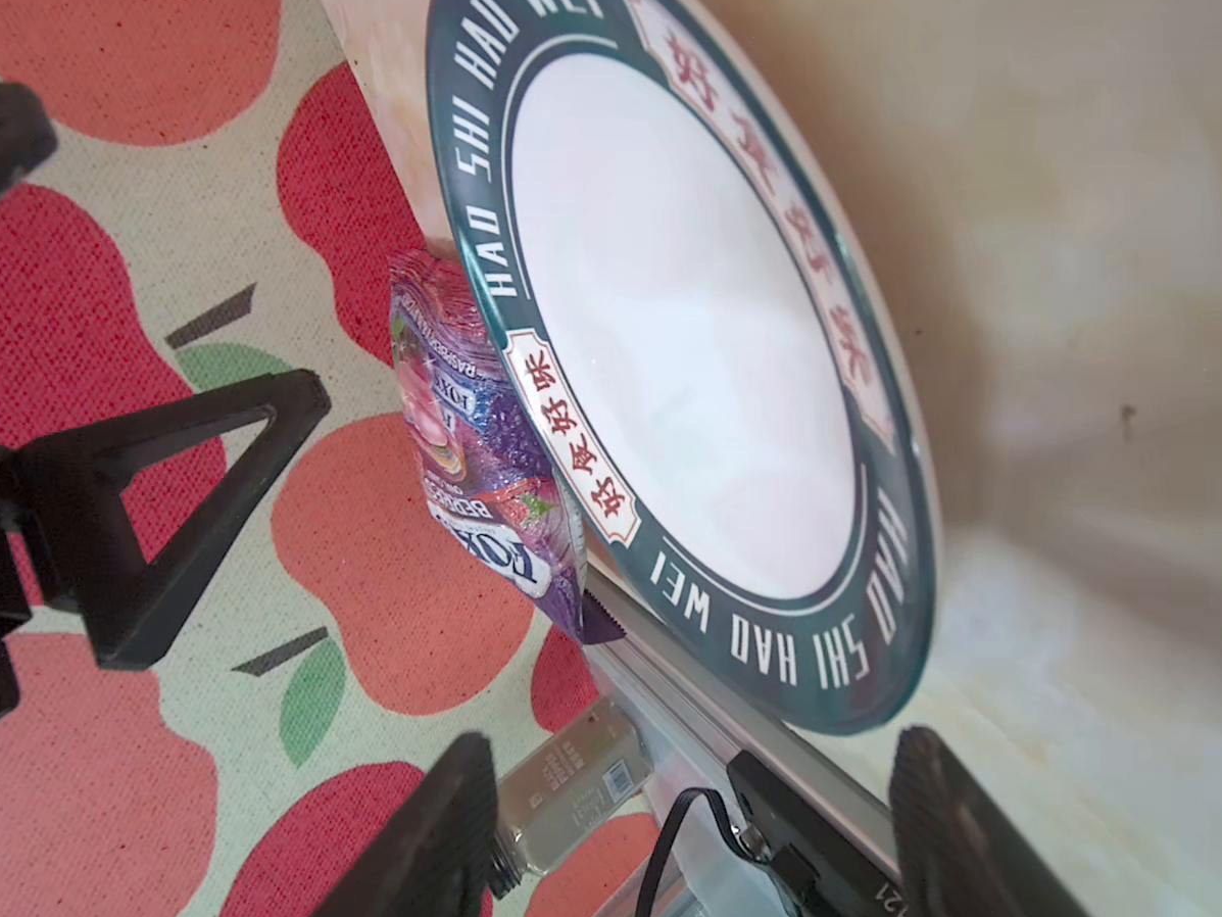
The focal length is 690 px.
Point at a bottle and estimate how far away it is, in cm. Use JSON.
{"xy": [570, 788], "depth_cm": 39.1}
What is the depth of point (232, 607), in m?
0.364
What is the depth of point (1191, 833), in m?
0.109
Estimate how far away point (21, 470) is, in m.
0.185
